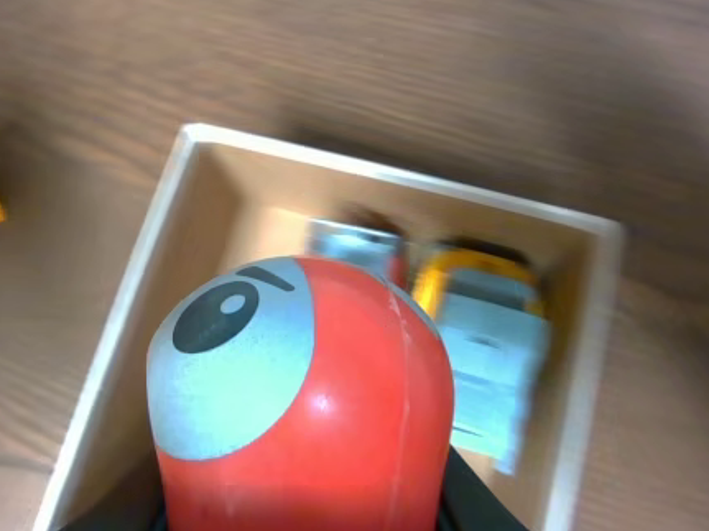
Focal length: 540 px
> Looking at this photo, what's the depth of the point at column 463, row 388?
238 mm
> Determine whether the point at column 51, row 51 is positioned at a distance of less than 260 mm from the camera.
no
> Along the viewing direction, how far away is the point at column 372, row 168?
237 mm
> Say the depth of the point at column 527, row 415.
245 mm
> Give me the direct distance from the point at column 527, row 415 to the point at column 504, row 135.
175 mm
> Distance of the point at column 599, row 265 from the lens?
223 mm
